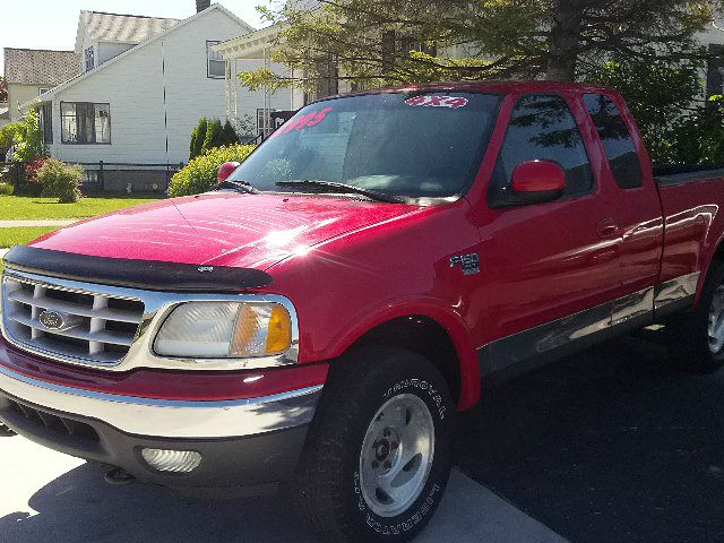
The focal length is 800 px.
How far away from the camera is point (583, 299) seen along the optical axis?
435cm

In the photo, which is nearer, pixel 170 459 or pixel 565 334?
pixel 170 459

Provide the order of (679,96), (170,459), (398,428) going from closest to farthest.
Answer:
(170,459) < (398,428) < (679,96)

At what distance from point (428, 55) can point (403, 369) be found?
8016mm

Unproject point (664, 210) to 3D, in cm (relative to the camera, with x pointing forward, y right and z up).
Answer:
(504, 190, 38)

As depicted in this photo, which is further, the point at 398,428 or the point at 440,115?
the point at 440,115

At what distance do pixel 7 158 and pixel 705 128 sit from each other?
4426cm

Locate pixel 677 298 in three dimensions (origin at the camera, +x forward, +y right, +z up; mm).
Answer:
(5285, 2069, -175)

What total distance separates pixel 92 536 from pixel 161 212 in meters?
1.50

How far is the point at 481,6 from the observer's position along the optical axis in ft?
29.2

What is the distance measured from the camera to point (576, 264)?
4.26m

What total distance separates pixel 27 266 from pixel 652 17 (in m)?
8.16

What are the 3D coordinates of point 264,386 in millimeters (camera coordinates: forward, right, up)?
(2871, -349, -410)

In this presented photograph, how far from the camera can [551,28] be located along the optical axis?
31.0 ft

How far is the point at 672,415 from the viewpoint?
16.8 feet

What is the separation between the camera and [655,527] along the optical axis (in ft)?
11.9

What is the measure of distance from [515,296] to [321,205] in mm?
1029

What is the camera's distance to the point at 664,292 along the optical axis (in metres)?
5.12

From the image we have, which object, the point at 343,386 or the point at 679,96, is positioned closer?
the point at 343,386

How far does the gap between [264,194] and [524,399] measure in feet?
7.93

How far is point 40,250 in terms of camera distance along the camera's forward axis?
11.2 ft

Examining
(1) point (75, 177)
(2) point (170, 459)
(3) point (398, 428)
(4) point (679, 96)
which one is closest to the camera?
(2) point (170, 459)

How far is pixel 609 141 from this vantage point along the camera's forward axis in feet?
15.9
